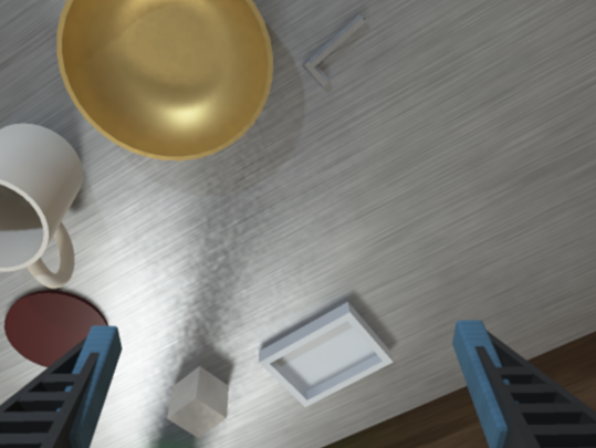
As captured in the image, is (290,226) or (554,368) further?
(554,368)

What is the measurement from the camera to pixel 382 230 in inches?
17.80

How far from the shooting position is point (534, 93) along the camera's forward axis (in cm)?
39.9

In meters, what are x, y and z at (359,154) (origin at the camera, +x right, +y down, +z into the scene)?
(0.045, -0.050, 0.416)

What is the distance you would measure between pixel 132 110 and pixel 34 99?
6.8 centimetres

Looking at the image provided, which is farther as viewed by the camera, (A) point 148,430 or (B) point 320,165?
(A) point 148,430

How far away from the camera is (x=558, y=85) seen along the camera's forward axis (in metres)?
0.397

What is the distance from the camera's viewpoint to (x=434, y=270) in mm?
475

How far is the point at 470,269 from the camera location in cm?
47.7

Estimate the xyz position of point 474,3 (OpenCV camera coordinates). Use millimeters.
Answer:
(112, -140, 365)

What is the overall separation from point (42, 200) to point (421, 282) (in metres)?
0.297

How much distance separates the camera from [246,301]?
0.483 m

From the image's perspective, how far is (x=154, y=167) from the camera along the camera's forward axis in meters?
0.414

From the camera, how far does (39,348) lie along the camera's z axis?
49.4 centimetres

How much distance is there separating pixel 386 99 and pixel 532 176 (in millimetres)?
131

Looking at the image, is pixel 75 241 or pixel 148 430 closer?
pixel 75 241

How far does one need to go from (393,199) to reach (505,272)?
12.3cm
